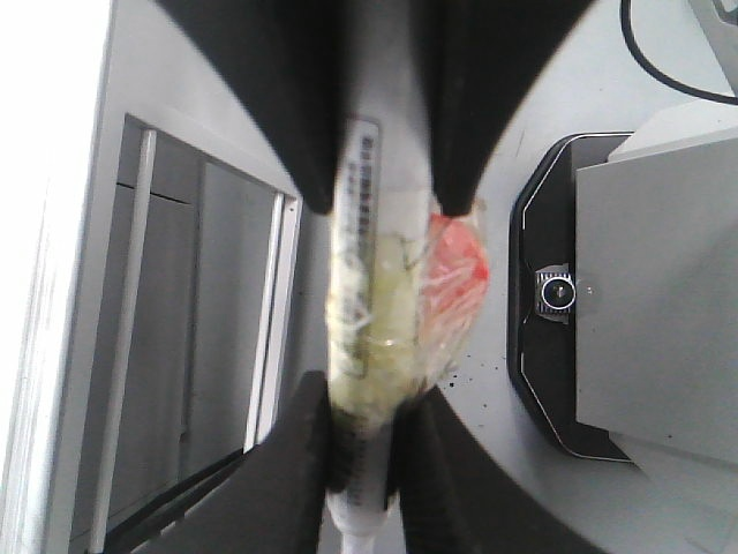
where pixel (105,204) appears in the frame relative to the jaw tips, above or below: Above.
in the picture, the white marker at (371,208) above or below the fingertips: Above.
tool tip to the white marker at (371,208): 0.052 m.
